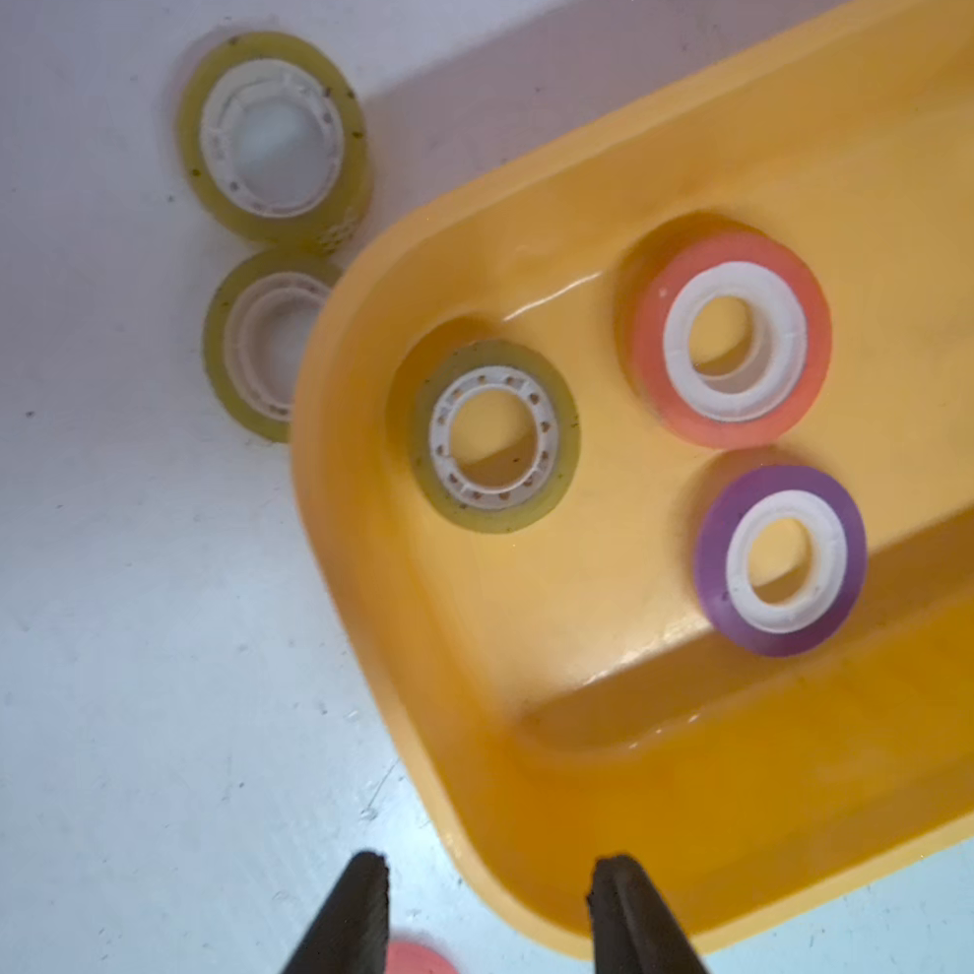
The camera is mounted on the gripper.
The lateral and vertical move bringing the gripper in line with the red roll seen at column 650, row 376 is 46 mm to the right and 39 mm up.
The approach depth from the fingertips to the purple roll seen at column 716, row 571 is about 108 mm.
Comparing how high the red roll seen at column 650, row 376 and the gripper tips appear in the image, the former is higher.
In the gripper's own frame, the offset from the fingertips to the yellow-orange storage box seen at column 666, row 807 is 53 mm to the right, 67 mm down and 73 mm forward.
